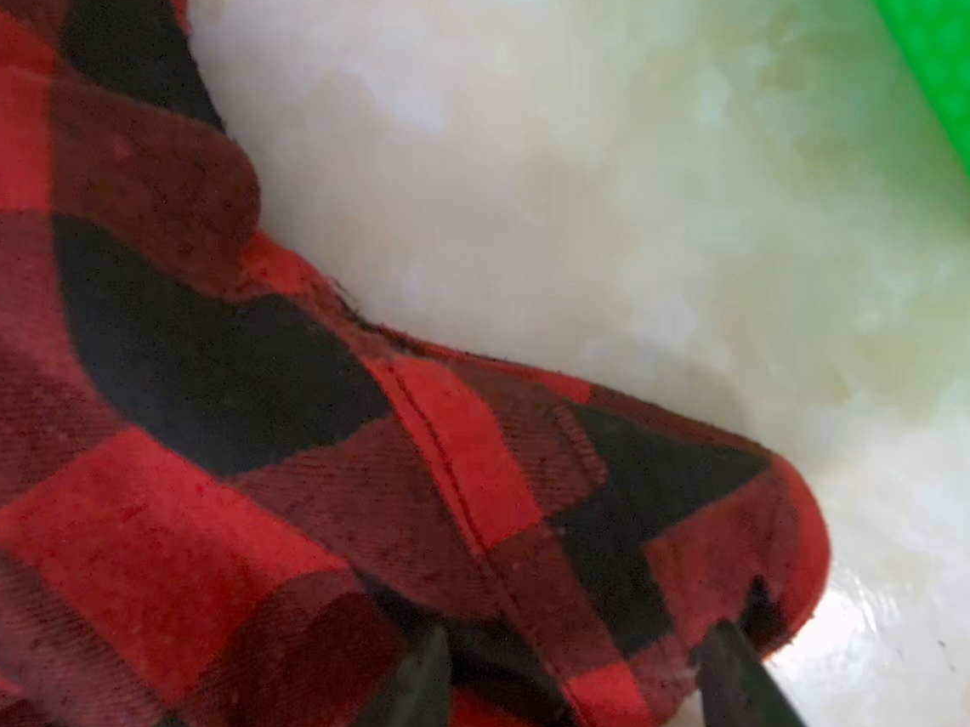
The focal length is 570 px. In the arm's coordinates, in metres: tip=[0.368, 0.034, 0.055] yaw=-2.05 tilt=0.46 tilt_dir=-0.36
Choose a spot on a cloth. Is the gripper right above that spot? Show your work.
Cloth: pixel (130, 496)
Spot straight below the gripper: (566, 635)
Gap right in the image ≈ -0.067 m
Gap up in the image ≈ 0.026 m
Image right, in the arm's axes = (cos(yaw), sin(yaw)) = (cos(-2.05), sin(-2.05)) = (-0.461, -0.887)
Image up, in the arm's axes = (-sin(yaw), cos(yaw)) = (0.887, -0.461)
Move = gap right × image right + gap up × image up = -0.067 × (-0.461, -0.887) + 0.026 × (0.887, -0.461) = (0.054, 0.047) m
New position = tip + move = (0.368, 0.034) + (0.054, 0.047) = (0.422, 0.081) m
Distance to move = √(0.054² + 0.047²) = 0.072 m
Lined up (within 0.02 m)? 0.072 ≥ 0.02, so no
